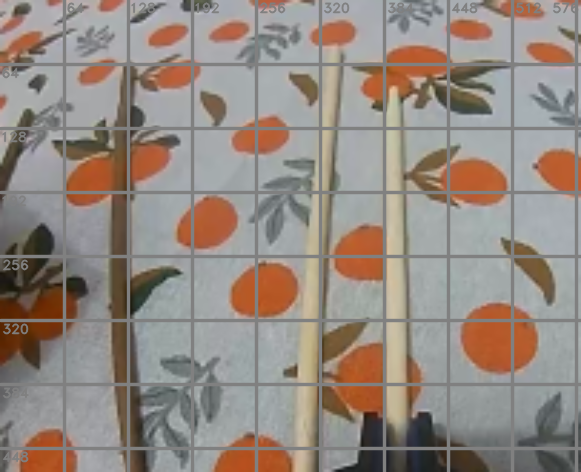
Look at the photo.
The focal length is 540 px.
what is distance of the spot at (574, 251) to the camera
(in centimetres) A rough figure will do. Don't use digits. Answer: Fifteen centimetres.
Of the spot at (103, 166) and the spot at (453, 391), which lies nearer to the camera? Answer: The spot at (453, 391).
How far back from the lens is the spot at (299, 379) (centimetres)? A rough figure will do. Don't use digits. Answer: Fourteen centimetres.
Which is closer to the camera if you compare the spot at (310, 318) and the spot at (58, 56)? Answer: The spot at (310, 318).
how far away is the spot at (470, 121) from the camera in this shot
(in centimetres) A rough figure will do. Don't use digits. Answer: Nineteen centimetres.
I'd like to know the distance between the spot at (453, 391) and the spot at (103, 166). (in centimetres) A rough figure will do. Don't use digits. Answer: Sixteen centimetres.
